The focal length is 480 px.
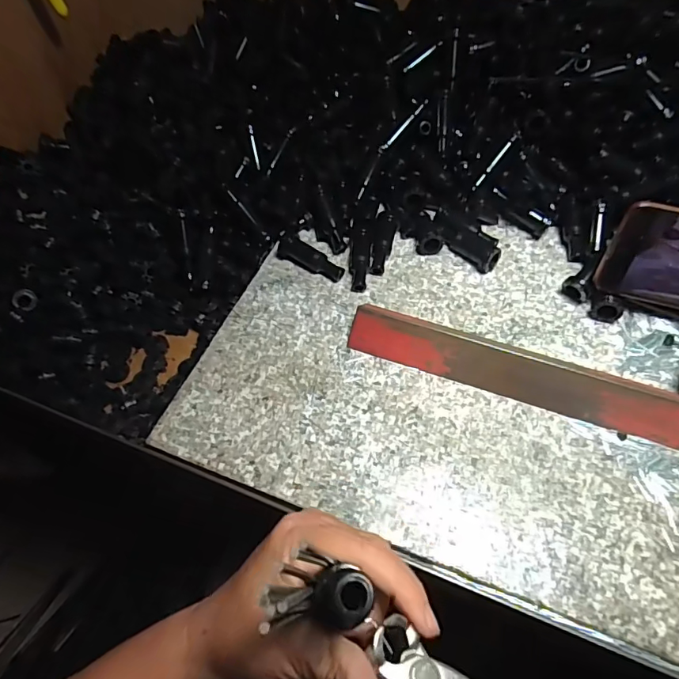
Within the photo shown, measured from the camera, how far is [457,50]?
0.51 metres

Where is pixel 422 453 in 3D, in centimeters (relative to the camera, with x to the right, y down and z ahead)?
(6.2, 8.4, 35.8)

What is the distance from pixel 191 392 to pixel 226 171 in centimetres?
22.6

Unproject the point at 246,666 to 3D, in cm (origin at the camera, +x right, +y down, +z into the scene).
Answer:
(-4.0, 14.2, 21.0)

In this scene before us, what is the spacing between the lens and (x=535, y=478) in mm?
347

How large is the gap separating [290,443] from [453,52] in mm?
436

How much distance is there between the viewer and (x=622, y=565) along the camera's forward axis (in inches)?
12.36

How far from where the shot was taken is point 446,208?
481 millimetres

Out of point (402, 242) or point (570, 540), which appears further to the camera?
point (402, 242)

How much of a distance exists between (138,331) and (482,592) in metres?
0.35

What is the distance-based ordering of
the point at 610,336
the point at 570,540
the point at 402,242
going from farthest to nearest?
the point at 402,242 > the point at 610,336 > the point at 570,540

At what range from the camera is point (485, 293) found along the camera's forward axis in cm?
44.7

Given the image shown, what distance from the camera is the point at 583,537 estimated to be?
0.32 metres

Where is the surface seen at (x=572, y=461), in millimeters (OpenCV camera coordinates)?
(170, 89, 354)

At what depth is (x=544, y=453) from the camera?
357 mm

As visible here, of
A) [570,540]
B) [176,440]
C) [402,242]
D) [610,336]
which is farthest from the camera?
[402,242]

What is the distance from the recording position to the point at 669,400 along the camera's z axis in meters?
0.36

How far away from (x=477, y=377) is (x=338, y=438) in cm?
12.2

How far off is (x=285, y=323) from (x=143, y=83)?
1.010ft

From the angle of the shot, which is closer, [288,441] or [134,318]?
[288,441]

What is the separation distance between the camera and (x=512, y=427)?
0.37m

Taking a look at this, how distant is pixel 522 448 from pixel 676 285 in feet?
0.63

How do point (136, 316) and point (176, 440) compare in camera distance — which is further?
point (136, 316)
